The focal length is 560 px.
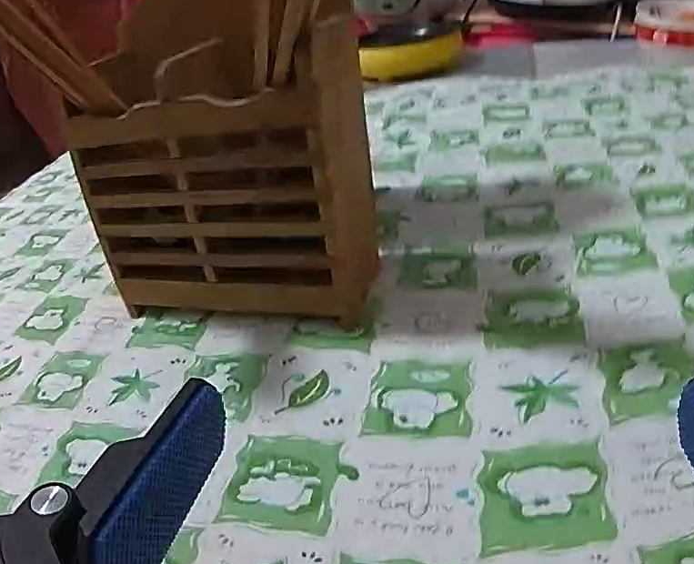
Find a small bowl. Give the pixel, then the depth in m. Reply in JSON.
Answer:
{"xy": [679, 19], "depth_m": 0.531}

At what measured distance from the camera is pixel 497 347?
0.237m

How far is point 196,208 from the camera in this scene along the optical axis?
0.259m

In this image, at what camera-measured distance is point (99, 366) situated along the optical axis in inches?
10.86

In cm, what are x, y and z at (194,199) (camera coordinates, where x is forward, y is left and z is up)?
(25.4, 7.2, 3.7)

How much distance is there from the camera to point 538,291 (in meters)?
0.262

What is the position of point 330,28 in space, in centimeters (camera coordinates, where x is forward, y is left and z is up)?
(21.8, 1.0, 10.5)

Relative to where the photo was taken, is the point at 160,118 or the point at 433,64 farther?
the point at 433,64

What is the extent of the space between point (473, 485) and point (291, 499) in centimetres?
6.5

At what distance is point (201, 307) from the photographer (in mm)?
291

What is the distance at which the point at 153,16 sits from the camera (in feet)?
0.879

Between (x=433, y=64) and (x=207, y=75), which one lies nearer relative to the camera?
(x=207, y=75)

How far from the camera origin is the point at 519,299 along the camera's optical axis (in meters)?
0.259

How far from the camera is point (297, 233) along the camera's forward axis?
0.248m

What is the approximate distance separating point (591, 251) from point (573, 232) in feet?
0.072

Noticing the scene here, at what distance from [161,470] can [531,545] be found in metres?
0.122

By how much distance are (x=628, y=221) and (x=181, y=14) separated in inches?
10.87

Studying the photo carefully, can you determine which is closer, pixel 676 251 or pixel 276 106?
pixel 276 106
